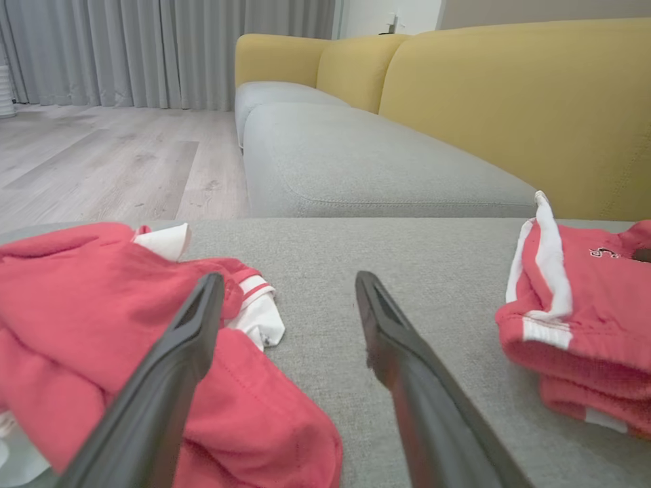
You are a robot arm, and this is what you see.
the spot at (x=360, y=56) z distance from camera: 176.2cm.
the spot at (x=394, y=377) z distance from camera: 7.9cm.
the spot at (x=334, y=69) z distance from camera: 214.3cm.
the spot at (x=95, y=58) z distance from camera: 278.4cm.
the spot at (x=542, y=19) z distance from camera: 114.9cm.
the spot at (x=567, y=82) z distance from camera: 73.4cm.
